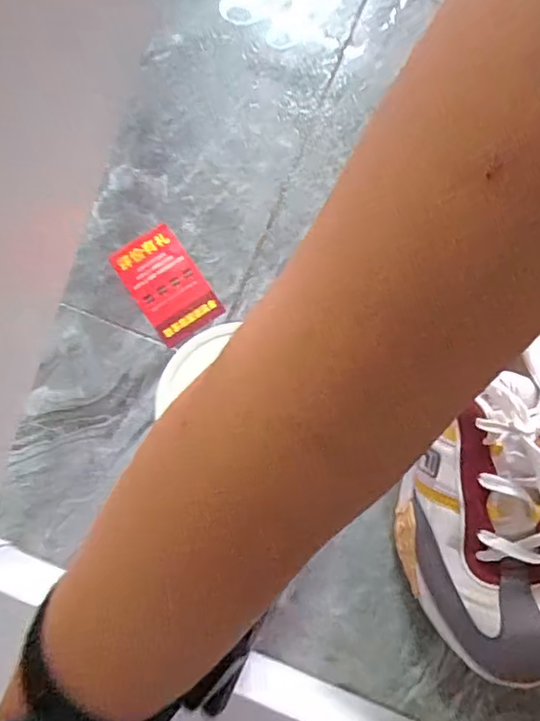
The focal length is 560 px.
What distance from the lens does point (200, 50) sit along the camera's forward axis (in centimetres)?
46.1

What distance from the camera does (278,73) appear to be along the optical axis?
460 millimetres

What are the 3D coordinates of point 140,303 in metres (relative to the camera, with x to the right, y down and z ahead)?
(-0.098, -0.043, 0.422)

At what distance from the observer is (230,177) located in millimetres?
441

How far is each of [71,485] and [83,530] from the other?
0.107ft

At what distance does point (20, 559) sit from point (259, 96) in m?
0.398

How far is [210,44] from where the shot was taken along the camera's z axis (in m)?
0.459

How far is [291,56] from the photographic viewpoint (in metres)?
0.456

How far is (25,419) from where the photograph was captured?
1.334 feet

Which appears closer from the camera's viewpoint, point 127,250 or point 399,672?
point 399,672

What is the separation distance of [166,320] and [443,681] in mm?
318

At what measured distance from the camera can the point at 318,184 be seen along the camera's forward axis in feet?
1.441

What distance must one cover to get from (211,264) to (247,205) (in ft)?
0.183

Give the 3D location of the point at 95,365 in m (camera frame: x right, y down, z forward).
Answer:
(-0.129, 0.004, 0.410)

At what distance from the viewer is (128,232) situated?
0.428 m

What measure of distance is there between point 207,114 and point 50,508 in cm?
32.8

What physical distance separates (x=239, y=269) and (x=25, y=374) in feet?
0.599

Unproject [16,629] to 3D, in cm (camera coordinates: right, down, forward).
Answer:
(-14.1, 15.0, 30.9)

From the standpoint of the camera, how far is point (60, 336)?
1.351 ft

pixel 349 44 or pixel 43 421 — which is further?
pixel 349 44

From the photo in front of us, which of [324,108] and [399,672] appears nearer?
[399,672]
